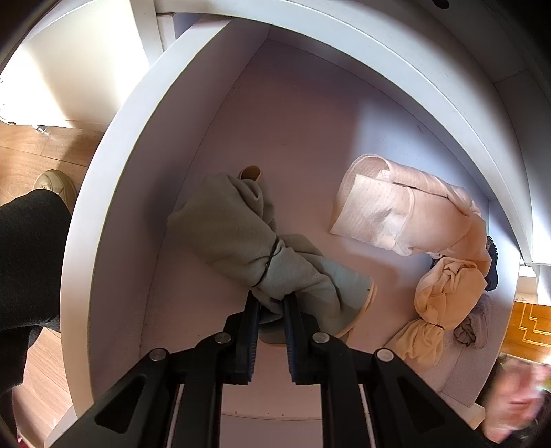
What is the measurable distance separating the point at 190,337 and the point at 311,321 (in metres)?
0.09

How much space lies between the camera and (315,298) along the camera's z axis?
0.354ft

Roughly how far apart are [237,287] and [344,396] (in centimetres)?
10.7

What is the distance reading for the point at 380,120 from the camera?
7.26 inches

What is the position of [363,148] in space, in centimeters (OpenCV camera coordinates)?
(8.8, -8.7, 17.5)

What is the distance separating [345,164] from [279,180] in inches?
2.52

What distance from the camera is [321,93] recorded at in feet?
0.55

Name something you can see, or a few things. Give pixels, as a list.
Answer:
- white drawer [114,192]
- shoe [55,182]
- pale pink roll [395,210]

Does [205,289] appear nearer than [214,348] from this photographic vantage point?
No

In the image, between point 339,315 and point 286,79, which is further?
point 286,79

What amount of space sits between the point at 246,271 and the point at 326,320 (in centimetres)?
5.4

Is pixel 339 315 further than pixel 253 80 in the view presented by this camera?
No

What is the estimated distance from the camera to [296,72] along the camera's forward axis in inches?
6.45

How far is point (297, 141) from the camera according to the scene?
6.22 inches

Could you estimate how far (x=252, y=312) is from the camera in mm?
91

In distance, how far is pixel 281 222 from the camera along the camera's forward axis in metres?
0.15

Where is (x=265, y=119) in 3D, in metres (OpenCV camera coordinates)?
(-0.005, -0.098, 0.152)

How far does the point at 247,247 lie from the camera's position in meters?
0.10
